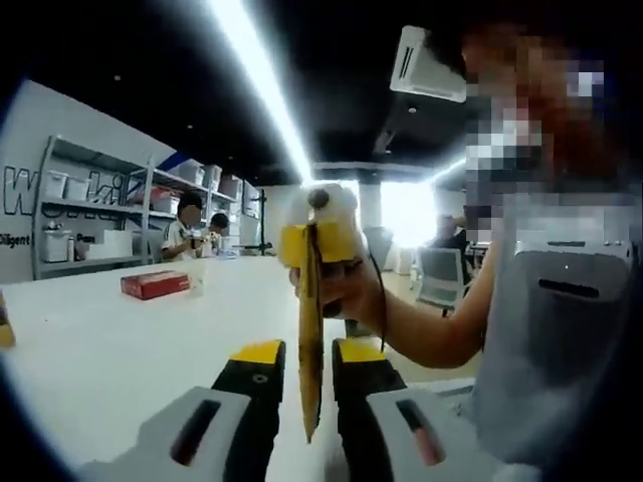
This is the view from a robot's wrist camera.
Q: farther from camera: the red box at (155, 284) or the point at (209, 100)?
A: the point at (209, 100)
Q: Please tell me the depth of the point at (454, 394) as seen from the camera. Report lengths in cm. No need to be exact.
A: 32 centimeters
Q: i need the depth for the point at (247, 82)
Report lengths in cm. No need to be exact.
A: 196 centimeters
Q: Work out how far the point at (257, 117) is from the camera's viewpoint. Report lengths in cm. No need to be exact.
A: 278 centimeters
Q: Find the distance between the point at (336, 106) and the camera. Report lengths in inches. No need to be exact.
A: 100 inches
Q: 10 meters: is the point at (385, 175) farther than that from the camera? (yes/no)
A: no
